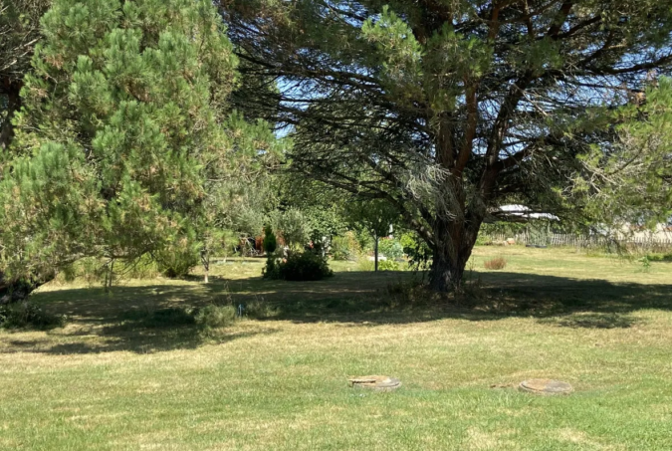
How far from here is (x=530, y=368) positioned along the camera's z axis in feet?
32.3

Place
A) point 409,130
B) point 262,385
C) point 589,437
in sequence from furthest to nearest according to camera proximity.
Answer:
point 409,130
point 262,385
point 589,437

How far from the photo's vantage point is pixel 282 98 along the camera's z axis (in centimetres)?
1574

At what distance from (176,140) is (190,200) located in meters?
0.84

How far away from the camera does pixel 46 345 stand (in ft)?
41.5

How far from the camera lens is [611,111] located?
13321 millimetres

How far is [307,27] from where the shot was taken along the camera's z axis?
13342mm

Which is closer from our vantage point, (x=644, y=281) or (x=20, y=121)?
(x=20, y=121)

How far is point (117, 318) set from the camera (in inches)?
627

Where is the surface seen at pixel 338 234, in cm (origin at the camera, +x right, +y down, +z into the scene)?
(11, 36, 3319)

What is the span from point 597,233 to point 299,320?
5.65m

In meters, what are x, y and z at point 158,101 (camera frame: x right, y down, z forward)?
(-2.39, -1.68, 10.74)

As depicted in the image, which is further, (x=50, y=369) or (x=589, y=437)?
(x=50, y=369)

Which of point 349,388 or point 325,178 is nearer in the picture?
point 349,388

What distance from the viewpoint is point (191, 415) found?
750 cm

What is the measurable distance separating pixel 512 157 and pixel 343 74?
148 inches

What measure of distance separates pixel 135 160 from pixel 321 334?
456 centimetres

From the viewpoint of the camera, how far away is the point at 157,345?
12418 millimetres

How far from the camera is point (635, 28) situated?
1308 centimetres

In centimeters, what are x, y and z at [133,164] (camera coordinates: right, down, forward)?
(-263, -79, 1036)

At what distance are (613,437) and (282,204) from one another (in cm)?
1895

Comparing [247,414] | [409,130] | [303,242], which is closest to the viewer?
[247,414]

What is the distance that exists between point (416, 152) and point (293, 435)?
9.45 metres
